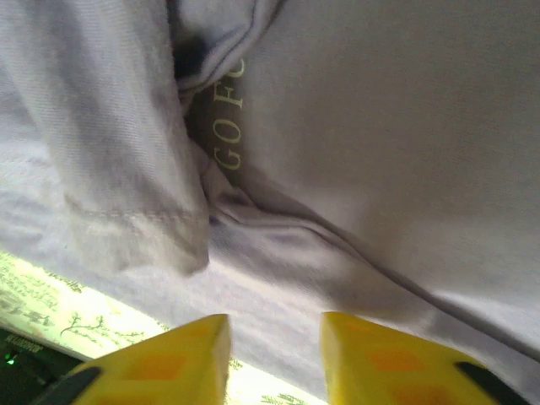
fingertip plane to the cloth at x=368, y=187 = 0.4 inches.
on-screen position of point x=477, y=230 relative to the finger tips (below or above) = Above.
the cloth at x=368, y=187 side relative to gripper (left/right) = Right.
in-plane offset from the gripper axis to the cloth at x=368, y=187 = 1.0 inches to the right / 1.5 inches up.
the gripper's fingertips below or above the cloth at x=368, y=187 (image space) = Below.
